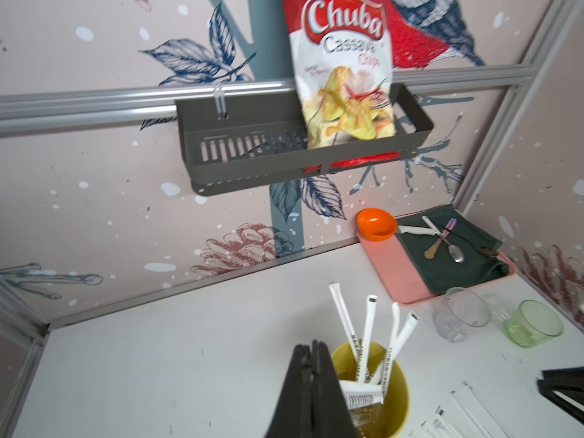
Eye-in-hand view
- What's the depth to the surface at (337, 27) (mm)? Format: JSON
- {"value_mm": 332}
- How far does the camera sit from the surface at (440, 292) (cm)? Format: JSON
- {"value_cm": 59.3}
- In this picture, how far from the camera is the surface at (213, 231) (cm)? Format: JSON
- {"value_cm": 61.3}
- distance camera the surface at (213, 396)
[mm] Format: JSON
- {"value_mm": 468}
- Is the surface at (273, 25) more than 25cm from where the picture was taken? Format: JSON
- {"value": true}
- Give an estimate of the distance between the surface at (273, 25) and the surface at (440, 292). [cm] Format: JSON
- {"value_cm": 64.8}
